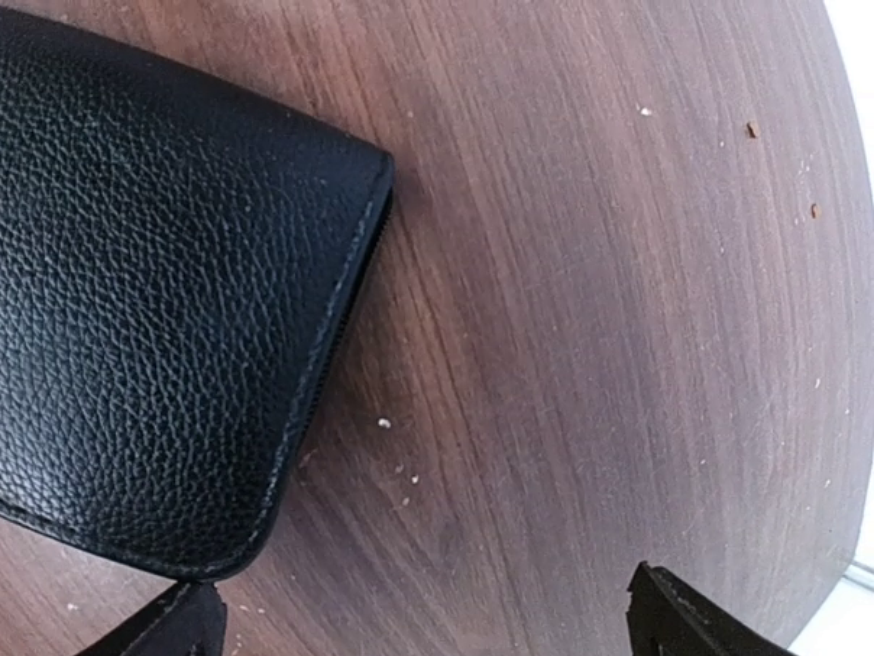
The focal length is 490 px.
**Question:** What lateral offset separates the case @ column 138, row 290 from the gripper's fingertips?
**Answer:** 5.4 cm to the left.

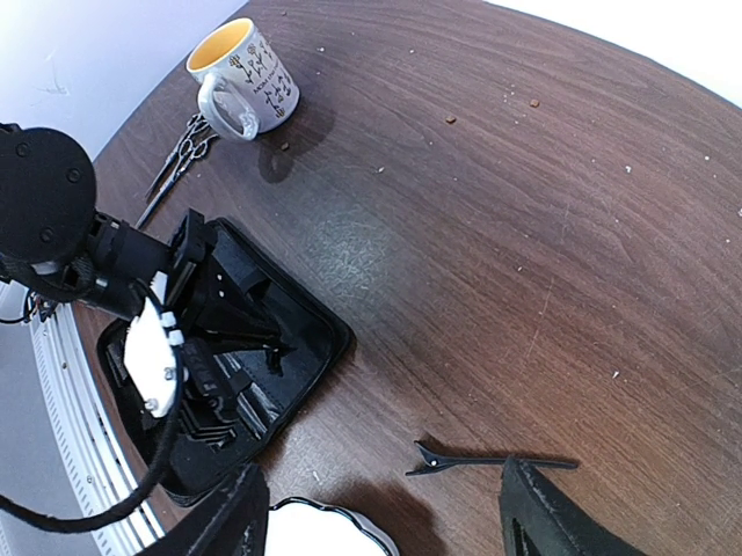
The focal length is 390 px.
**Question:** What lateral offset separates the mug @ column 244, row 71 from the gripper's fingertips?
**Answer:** 14.0 cm to the left.

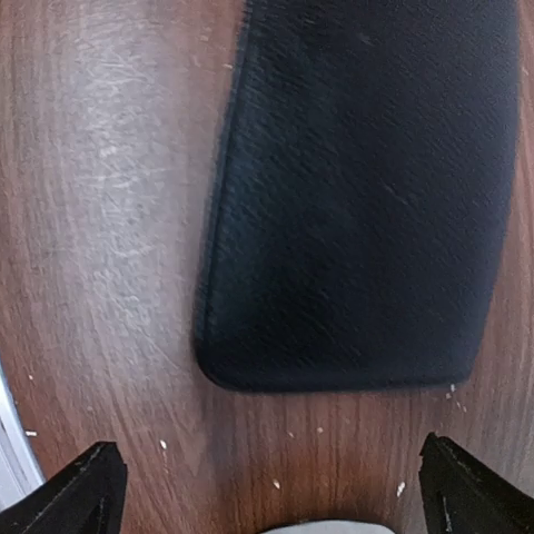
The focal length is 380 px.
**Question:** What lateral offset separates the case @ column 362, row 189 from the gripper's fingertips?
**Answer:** 3.2 cm to the right.

